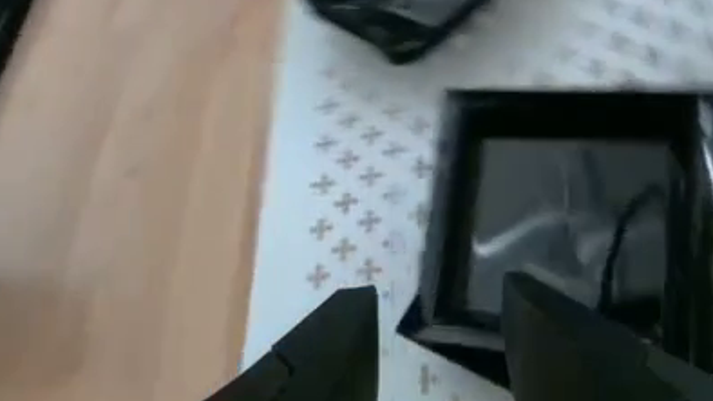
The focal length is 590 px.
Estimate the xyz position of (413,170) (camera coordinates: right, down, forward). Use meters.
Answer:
(0.018, -0.009, 0.180)

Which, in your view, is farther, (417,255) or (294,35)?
(294,35)

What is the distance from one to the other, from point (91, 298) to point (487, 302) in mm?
339

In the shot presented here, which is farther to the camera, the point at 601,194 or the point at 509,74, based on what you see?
the point at 509,74

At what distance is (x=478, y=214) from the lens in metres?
0.137

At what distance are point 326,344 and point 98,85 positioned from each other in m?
0.497

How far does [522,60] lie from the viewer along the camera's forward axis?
184mm

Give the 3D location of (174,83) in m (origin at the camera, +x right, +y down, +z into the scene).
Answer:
(-0.145, -0.093, 0.470)

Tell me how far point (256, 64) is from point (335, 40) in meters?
0.238

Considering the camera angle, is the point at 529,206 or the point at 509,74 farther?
the point at 509,74

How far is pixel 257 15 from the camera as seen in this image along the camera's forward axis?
47.1cm

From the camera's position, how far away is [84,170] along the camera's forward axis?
462 mm

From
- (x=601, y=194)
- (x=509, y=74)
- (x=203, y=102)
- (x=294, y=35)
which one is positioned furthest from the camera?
(x=203, y=102)

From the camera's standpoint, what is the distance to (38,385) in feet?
1.236

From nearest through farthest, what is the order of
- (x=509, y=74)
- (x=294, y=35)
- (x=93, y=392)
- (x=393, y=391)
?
(x=393, y=391) → (x=509, y=74) → (x=294, y=35) → (x=93, y=392)

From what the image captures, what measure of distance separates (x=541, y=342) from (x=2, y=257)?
1.539 feet

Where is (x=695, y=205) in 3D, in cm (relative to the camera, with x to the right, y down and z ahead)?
(7.0, 0.1, 11.7)

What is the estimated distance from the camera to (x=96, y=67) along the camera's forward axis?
0.523m

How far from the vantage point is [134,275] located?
391 mm

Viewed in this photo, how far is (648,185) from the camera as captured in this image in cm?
12.4

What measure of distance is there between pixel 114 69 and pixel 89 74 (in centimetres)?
2.9

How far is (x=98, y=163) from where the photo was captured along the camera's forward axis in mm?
459

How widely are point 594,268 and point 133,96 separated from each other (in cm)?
44.1
